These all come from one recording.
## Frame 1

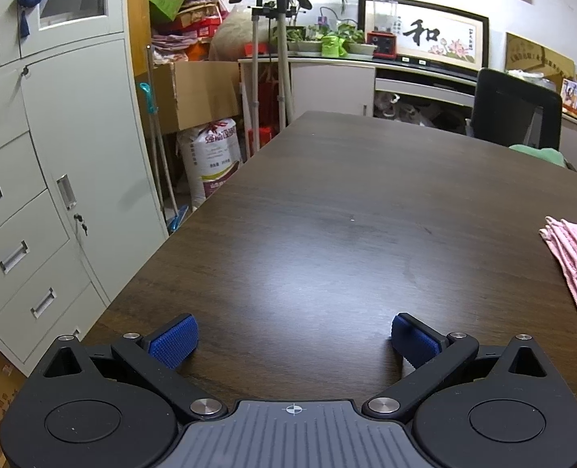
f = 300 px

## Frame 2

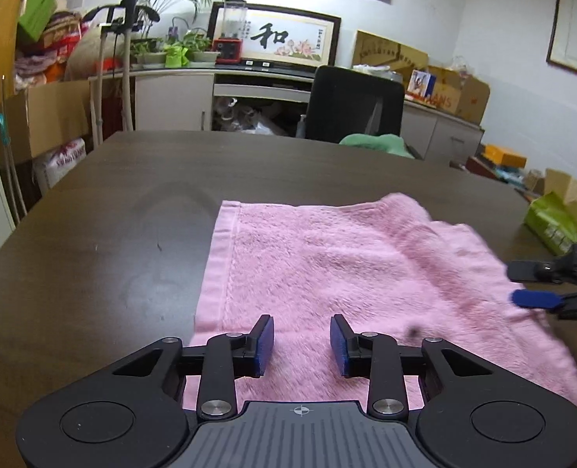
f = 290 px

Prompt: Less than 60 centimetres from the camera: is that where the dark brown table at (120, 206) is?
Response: yep

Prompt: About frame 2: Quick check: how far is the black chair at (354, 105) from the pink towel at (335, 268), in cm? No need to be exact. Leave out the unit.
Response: 125

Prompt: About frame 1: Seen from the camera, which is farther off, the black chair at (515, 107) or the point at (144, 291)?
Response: black chair at (515, 107)

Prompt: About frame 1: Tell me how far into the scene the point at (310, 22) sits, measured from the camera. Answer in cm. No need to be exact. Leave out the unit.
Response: 157

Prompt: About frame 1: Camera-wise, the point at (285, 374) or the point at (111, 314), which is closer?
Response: point at (285, 374)

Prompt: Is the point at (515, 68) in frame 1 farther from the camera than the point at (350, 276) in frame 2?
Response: yep

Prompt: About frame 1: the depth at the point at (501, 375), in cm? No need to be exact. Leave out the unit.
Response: 6

